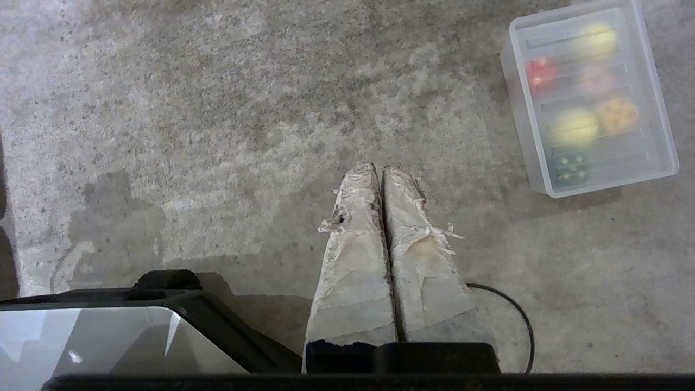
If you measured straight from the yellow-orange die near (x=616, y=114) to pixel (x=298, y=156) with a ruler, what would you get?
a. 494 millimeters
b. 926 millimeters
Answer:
a.
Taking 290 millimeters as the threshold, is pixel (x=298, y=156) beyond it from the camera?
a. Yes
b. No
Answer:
a.
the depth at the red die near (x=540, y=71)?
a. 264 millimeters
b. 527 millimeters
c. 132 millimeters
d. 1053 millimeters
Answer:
b.
